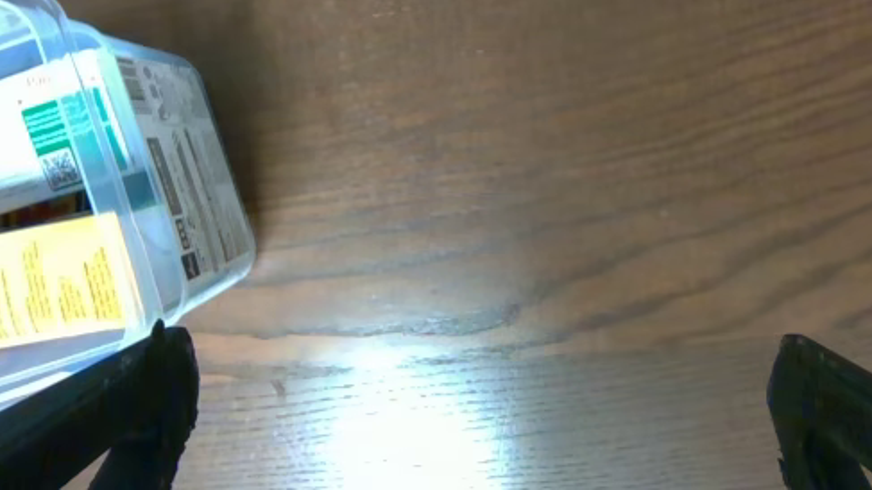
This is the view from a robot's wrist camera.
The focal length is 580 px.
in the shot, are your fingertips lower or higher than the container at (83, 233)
lower

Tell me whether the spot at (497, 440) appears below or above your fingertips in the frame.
below

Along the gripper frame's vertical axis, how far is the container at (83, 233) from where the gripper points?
down: 2.9 cm

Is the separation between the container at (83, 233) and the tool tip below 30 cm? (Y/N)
Y

